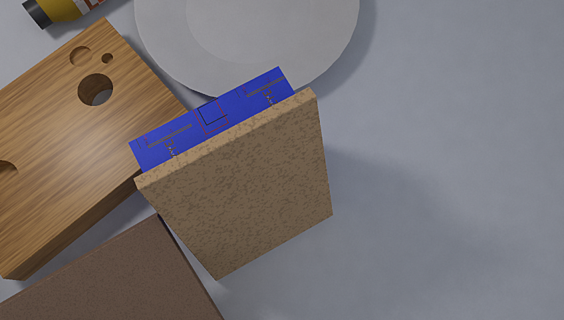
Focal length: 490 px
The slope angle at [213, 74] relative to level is 25°.
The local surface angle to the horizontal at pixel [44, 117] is 0°.
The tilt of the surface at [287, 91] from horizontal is 0°.
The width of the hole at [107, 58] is 1 cm.
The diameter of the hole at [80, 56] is 2 cm.
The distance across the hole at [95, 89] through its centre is 3 cm.
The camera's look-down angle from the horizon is 73°.
